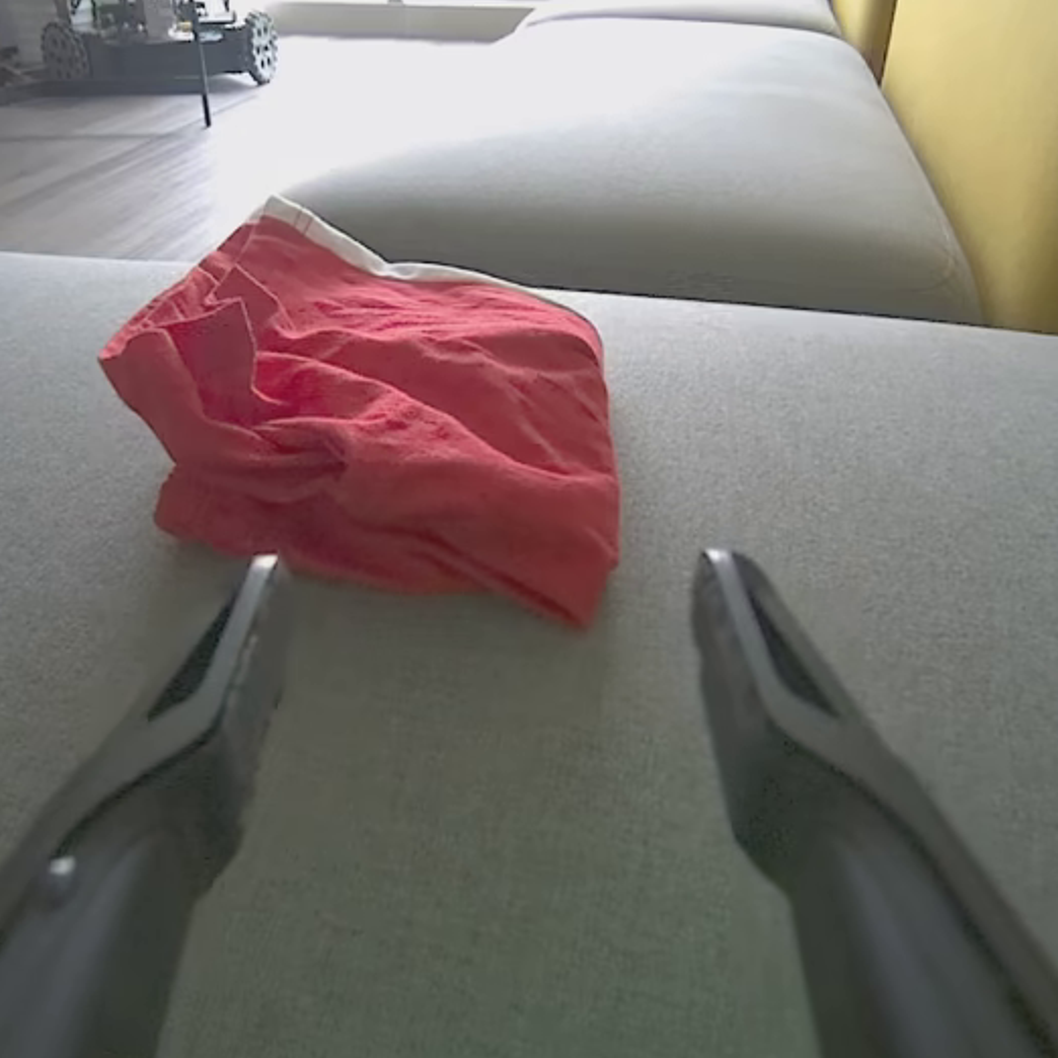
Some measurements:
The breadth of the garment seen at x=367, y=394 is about 15.2cm.
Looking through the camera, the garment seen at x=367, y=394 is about 29.9cm away.
